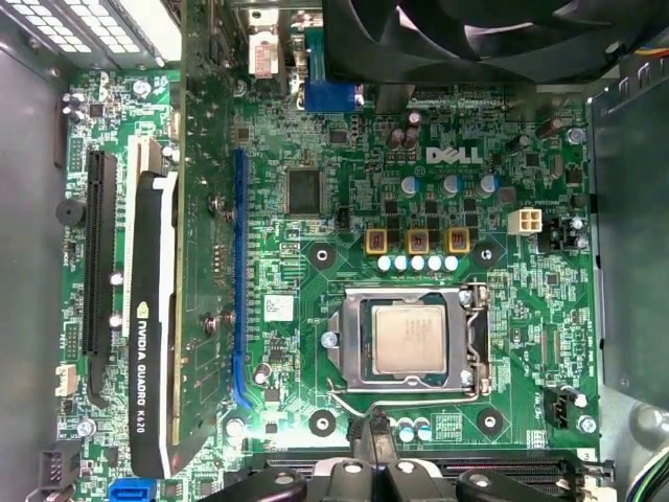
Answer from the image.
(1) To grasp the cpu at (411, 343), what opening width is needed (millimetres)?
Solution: Approx. 31 mm.
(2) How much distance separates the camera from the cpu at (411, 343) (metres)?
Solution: Approx. 0.181 m.
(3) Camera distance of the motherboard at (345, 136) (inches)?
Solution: Approx. 7.5 in.
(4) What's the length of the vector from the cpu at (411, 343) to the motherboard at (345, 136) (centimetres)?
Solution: Approx. 9.8 cm.
